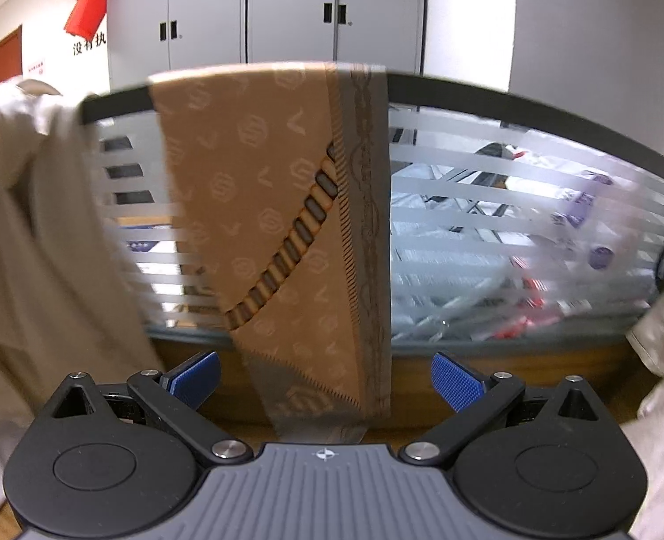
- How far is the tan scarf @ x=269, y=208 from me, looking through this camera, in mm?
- I'd estimate 166 millimetres.
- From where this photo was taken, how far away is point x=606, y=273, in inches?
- The camera is 8.6 inches from point x=606, y=273.
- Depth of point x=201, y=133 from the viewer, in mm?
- The camera is 145 millimetres from point x=201, y=133.
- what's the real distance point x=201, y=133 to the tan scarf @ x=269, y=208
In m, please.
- Somewhere around 0.053 metres.
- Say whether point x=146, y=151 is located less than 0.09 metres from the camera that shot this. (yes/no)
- no
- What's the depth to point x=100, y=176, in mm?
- Point x=100, y=176 sits about 168 millimetres away.
